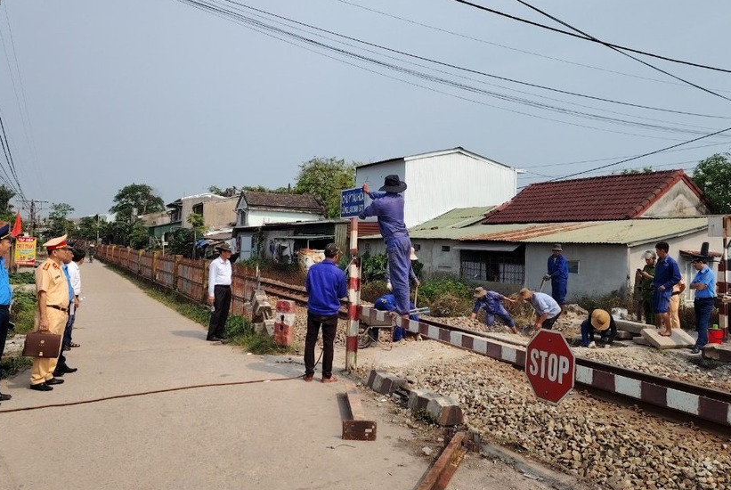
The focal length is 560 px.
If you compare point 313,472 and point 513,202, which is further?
point 513,202

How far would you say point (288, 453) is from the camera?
4.56 m

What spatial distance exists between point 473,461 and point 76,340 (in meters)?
8.19

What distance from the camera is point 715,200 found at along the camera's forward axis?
1236 inches

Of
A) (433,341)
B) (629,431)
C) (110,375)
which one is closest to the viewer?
(629,431)

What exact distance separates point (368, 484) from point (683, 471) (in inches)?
100

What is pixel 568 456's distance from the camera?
4883mm

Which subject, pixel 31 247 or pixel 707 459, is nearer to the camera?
pixel 707 459

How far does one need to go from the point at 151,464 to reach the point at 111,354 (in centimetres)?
507

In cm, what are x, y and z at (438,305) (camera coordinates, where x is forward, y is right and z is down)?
(1613, 210, 173)

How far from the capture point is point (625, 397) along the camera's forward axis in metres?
6.87

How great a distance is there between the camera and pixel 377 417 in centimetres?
571

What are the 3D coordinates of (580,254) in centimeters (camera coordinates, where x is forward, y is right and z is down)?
(1782, 682, 30)

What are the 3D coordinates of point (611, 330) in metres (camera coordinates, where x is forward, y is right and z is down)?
(11.18, 4.88, 1.69)

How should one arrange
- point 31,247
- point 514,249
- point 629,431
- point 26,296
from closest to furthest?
point 629,431
point 26,296
point 514,249
point 31,247

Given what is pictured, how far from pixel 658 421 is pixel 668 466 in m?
1.72

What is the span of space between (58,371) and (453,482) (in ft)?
17.6

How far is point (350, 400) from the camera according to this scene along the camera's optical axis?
5.69 m

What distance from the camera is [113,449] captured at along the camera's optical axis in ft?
14.8

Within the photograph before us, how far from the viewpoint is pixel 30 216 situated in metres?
63.7

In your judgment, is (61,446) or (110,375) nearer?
(61,446)

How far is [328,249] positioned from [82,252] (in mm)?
4547

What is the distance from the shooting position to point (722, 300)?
10.7m
